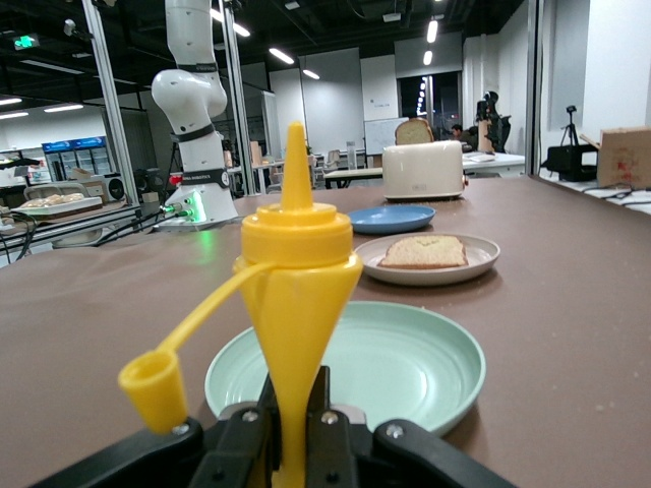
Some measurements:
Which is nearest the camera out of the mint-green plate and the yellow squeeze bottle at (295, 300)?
The yellow squeeze bottle.
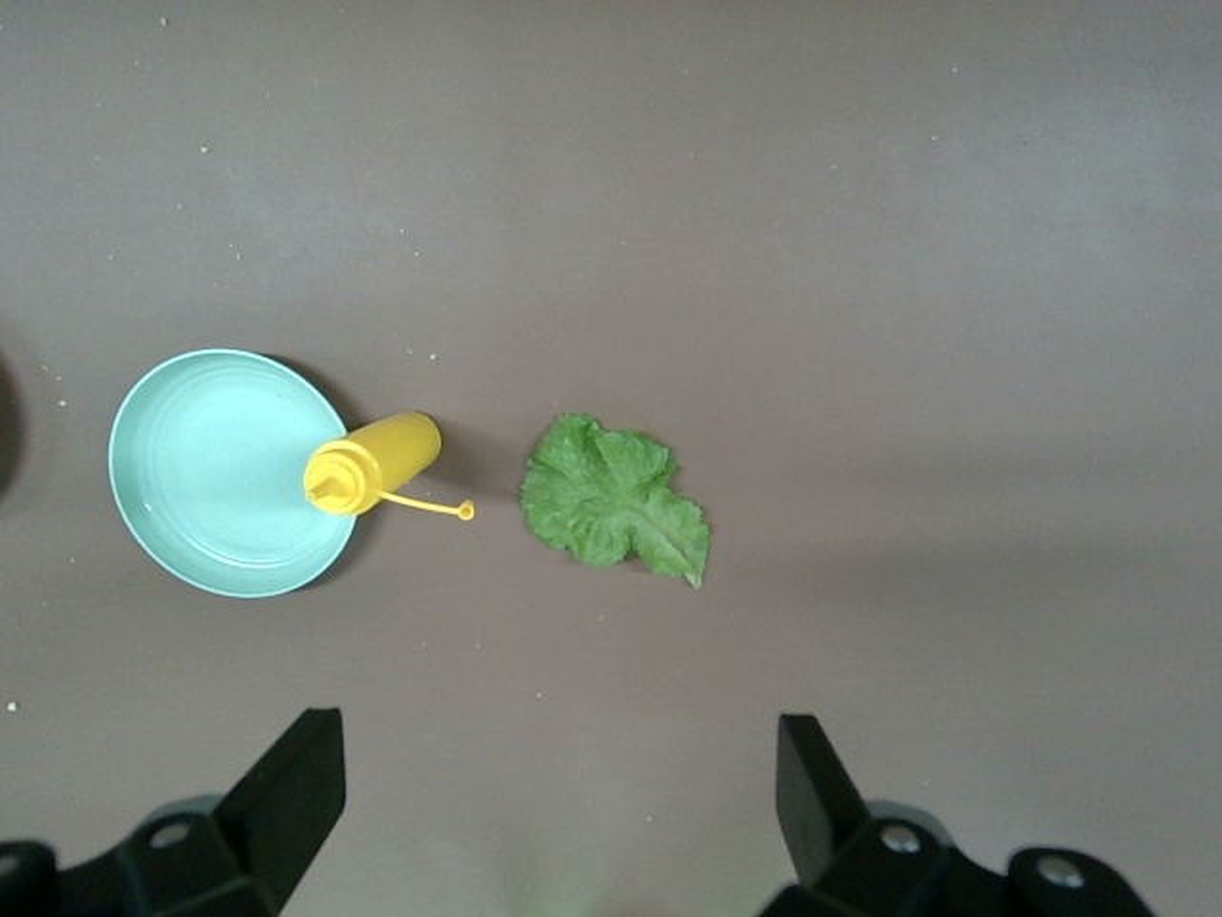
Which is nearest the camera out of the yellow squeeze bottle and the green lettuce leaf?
The yellow squeeze bottle.
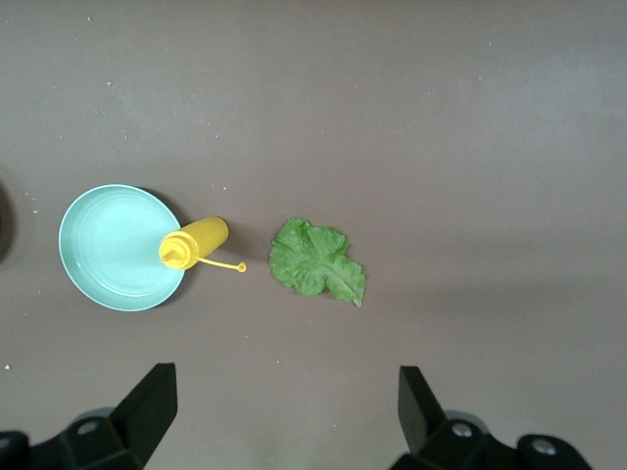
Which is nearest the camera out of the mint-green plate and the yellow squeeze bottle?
The yellow squeeze bottle.
